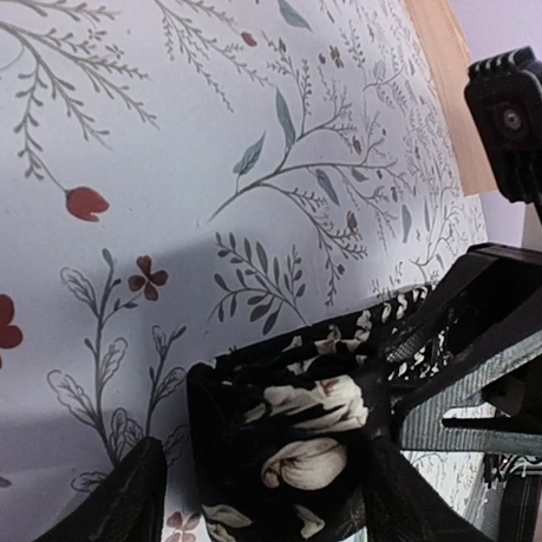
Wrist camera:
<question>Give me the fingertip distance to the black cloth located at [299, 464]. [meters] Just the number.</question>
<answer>0.014</answer>
